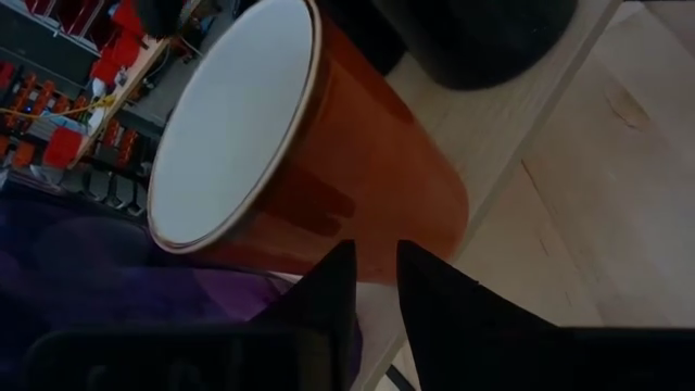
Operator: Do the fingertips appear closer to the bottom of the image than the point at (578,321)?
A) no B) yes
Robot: A
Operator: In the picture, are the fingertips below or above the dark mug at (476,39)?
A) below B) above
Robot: A
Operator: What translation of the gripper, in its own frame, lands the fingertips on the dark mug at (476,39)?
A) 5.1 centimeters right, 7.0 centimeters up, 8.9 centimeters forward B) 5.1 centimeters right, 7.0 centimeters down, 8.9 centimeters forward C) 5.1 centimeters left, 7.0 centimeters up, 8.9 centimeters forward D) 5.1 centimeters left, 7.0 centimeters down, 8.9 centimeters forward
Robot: A
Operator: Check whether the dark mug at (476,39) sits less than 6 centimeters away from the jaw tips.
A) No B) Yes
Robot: A
